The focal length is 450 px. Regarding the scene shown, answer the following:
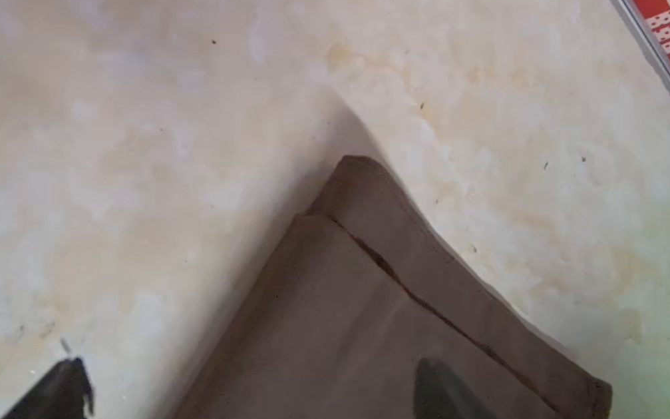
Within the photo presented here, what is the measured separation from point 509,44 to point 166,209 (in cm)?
27.9

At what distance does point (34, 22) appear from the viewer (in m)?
0.169

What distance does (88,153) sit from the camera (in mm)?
188

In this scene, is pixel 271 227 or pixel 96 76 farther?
pixel 271 227

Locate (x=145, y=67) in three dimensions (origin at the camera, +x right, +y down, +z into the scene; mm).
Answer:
(-92, -64, 199)

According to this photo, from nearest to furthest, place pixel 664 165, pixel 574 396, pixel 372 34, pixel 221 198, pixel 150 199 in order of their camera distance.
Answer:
pixel 150 199
pixel 221 198
pixel 372 34
pixel 574 396
pixel 664 165

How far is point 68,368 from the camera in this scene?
0.086 meters

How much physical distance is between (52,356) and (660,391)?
50.1 centimetres

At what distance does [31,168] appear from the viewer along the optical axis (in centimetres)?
17.5

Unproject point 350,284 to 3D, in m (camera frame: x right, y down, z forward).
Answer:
(0.005, 0.034, 0.245)

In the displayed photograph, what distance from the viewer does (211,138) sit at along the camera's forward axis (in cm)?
22.3

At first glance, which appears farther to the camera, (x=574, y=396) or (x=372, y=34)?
(x=574, y=396)

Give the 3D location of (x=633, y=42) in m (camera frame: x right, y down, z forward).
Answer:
(0.264, -0.146, 0.450)

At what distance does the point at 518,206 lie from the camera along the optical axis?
0.365 metres

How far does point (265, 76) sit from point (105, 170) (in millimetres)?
97

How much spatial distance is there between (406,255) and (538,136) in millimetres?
168

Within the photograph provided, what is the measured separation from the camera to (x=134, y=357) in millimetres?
209

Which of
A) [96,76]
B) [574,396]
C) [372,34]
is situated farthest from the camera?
[574,396]

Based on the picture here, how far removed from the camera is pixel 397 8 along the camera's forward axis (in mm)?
289

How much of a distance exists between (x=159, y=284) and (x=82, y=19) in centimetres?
12.4

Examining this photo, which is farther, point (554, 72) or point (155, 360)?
point (554, 72)

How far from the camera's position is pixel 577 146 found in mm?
404

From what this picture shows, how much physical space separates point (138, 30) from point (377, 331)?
7.70 inches
